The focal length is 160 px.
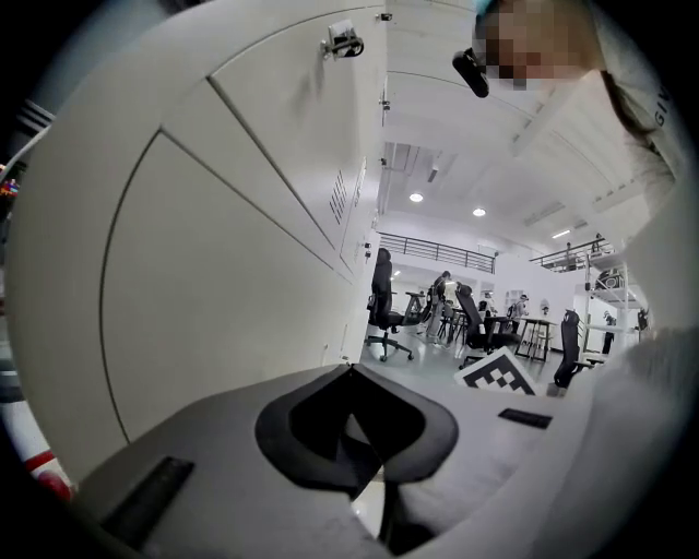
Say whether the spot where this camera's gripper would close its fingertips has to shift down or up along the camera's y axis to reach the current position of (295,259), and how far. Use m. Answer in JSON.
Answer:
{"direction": "up", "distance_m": 0.072}

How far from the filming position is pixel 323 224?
0.20 m

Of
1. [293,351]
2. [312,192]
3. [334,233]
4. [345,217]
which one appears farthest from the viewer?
[345,217]

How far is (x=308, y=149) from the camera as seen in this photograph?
119 mm

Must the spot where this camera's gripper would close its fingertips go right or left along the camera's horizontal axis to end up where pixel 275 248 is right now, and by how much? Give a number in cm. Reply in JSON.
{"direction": "left", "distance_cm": 6.2}

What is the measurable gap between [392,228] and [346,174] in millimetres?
6086

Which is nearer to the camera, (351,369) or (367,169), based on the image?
(351,369)

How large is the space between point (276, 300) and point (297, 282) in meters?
0.04

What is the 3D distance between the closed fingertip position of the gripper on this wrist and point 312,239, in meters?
0.13

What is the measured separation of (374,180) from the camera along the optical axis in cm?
61.0

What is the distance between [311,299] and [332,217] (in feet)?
0.38

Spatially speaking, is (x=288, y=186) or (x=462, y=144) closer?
(x=288, y=186)

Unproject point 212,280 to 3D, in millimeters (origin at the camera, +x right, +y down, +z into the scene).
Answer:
(-66, 0, 65)

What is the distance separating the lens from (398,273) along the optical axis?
5939 mm

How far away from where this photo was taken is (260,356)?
4.46 inches

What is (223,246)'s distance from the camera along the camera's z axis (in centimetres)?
6.8

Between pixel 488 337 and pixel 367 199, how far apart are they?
184.3 cm

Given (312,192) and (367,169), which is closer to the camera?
(312,192)

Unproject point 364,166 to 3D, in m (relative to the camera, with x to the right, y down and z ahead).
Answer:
(0.035, -0.284, 0.366)

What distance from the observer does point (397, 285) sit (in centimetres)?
593.3

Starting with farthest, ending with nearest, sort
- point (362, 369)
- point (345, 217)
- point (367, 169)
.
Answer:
point (367, 169), point (345, 217), point (362, 369)

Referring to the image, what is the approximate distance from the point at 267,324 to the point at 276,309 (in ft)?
0.05

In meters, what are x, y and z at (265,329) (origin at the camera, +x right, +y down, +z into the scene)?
(-0.065, 0.039, 0.117)

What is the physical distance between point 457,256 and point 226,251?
6.93 metres

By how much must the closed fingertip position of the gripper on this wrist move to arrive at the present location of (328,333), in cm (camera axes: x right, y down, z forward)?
(-5.4, 6.1, 22.3)

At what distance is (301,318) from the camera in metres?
0.18

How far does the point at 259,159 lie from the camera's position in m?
0.07
